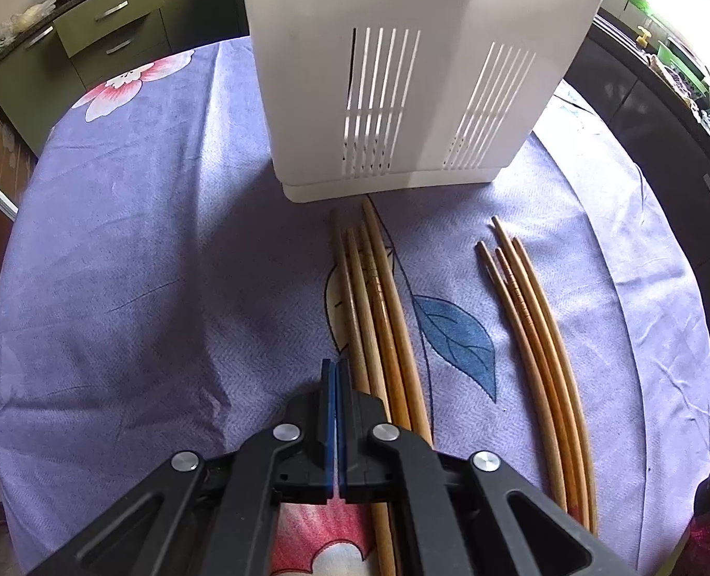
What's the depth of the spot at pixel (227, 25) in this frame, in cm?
Approximately 115.7 centimeters.

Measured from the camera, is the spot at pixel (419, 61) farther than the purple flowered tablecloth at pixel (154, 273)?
no

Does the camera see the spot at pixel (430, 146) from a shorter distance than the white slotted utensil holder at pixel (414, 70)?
no

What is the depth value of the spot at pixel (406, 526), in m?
It's 0.053 meters away.

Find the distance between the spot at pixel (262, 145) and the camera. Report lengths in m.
The spot at pixel (262, 145) sits about 0.177 meters away.

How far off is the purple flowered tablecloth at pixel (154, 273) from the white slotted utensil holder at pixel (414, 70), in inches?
That's roughly 5.9 inches.

